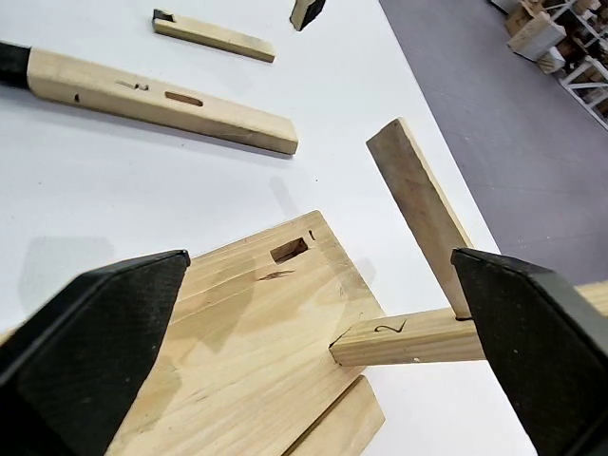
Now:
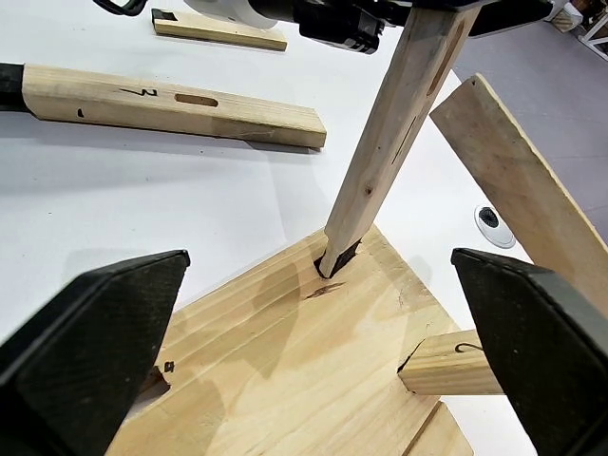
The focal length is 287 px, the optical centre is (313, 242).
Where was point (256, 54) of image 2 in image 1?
[244, 63]
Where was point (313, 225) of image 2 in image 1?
[274, 220]
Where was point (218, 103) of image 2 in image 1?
[204, 104]
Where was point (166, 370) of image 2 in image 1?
hidden
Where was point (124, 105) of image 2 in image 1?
[118, 96]
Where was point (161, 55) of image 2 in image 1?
[155, 53]
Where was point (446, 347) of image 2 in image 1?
[369, 328]
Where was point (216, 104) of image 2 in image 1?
[201, 104]
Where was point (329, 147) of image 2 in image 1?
[299, 155]
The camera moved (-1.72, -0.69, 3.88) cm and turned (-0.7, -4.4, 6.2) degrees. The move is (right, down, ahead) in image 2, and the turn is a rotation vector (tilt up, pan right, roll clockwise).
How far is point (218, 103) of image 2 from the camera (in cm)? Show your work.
Match in image 1: (204, 104)
Lens distortion: small
With the camera's turn undone = (204, 104) rotated by (0.7, 4.4, -6.2) degrees = (214, 115)
Disparity in y = 115 - 103 = 12 px
Pixels from centre = 115 - 242 = -127 px
Depth = (focal length * move down - pixels from centre * move ahead) / disparity = (287 * (-0.69) - (-127) * 3.88) / 12 = (-198.03 - (-492.76)) / 12 = 294.73 / 12 = 24.6 cm
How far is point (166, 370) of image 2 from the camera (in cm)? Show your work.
Match in image 1: hidden, so can't triangulate
Estimated depth ≈ 16.3 cm
